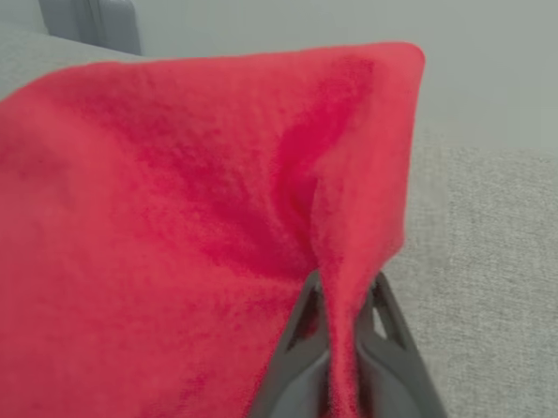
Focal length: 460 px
Question: Has the surface at 547,253 got more than 9.6 centimetres of space between it and the camera?
Answer: yes

Question: The surface at 523,28 or the surface at 502,329: which one is nearer the camera?
Answer: the surface at 502,329

Question: The surface at 4,83 is how far from the camera?
Answer: 23.6 centimetres

Question: Depth comparison between the surface at 461,308 and the surface at 532,71: which is farther?
Answer: the surface at 532,71

Question: If I'm looking through this camera, how far away is the surface at 533,69?
Answer: 51.2 centimetres

Question: Between the surface at 502,329 and the surface at 4,83, how far is it?
Answer: 25.1 centimetres

